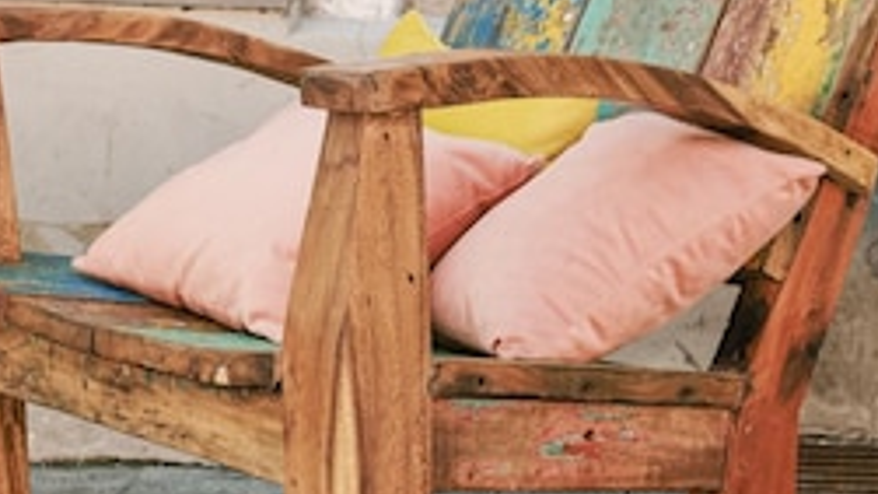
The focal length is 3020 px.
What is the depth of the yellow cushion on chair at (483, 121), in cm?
378.1
